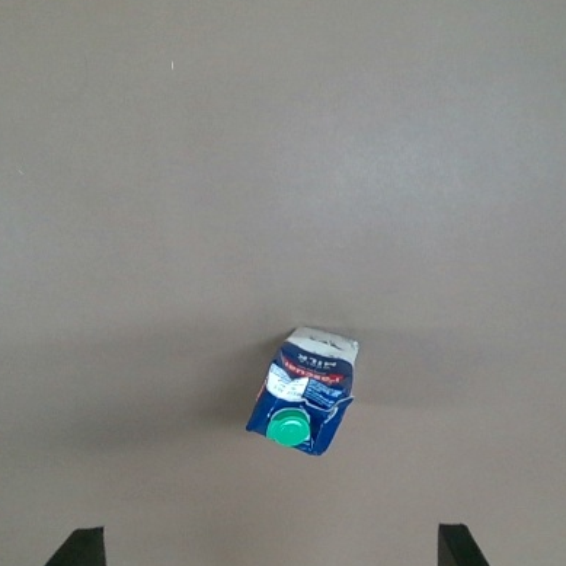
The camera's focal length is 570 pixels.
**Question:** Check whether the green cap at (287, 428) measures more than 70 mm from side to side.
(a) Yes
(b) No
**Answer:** (b)

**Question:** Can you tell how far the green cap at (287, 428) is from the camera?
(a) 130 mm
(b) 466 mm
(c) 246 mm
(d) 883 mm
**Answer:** (b)

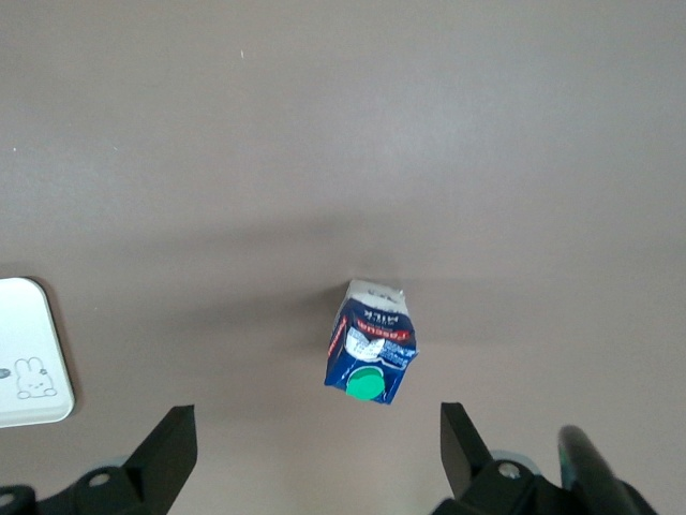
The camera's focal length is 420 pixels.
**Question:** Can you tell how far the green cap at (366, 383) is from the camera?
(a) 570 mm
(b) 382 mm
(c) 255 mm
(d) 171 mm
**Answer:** (b)

